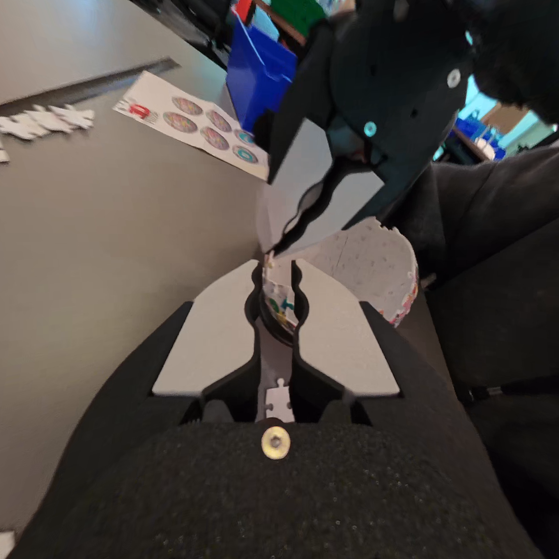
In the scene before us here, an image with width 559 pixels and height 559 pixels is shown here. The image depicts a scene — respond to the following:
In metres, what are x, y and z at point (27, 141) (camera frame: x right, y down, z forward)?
(-0.223, -0.122, 0.208)

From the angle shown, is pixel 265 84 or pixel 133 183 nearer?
pixel 133 183

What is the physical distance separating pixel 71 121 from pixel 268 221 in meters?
0.247

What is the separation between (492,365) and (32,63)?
2.172ft

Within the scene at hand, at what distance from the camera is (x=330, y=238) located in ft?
0.796

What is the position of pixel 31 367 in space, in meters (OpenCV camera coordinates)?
(-0.143, 0.051, 0.136)

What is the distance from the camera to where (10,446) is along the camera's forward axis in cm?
11.7

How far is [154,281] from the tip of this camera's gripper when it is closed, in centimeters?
11.9

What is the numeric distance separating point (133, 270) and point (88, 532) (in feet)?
0.616

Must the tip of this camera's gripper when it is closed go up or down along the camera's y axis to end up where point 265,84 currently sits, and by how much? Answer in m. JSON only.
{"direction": "up", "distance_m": 0.295}

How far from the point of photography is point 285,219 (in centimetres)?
16.1

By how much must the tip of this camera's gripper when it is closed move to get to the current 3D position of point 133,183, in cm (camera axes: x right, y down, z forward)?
(-15.0, -8.9, 9.9)

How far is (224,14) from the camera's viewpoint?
1.548m

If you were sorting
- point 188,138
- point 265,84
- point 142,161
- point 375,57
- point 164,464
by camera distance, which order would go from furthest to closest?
1. point 265,84
2. point 188,138
3. point 142,161
4. point 375,57
5. point 164,464

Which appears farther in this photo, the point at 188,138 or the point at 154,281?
the point at 188,138

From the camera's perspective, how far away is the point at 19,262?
159 mm

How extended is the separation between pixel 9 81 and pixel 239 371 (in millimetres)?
376

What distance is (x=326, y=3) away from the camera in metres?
2.021

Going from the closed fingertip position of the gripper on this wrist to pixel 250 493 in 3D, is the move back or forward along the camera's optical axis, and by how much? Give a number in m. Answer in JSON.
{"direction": "back", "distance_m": 0.101}

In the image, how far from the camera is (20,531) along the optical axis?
106mm

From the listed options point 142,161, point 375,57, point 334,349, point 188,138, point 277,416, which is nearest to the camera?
point 334,349

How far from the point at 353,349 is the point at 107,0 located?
726 millimetres

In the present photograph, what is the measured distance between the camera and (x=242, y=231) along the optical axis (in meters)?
0.286

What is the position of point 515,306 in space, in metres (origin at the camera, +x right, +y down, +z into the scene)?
(0.310, 0.036, 0.308)

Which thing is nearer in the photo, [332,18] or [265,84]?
[332,18]

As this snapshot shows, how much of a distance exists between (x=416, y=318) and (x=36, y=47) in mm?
620

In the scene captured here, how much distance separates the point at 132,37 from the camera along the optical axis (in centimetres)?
40.3
